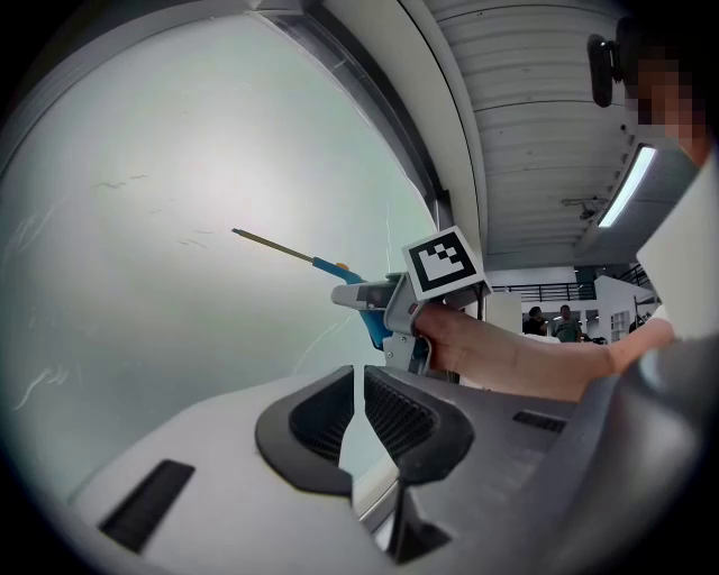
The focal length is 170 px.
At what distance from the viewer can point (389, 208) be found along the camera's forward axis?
1.791 feet

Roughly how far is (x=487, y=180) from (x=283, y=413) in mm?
2265

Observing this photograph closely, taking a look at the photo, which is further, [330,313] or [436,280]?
[330,313]

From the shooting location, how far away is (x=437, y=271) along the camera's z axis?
152 millimetres

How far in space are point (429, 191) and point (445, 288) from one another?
1549 mm

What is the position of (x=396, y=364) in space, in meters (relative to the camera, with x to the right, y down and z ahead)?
(0.043, 0.086, 0.173)

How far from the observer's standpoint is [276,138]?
0.226 meters

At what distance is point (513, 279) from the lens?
2.943 meters

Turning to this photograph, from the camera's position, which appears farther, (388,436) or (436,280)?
(436,280)

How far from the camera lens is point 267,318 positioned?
0.730ft

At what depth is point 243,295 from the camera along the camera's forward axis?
7.76 inches

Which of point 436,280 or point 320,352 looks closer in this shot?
point 436,280

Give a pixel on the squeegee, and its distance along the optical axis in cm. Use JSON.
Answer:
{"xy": [327, 266], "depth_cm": 29.0}

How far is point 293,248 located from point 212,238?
11.9cm

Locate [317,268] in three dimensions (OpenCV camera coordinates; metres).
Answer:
(-0.069, -0.030, 0.298)

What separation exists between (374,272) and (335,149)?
32.5 centimetres

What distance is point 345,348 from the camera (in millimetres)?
346

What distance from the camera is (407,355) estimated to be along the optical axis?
0.168 metres
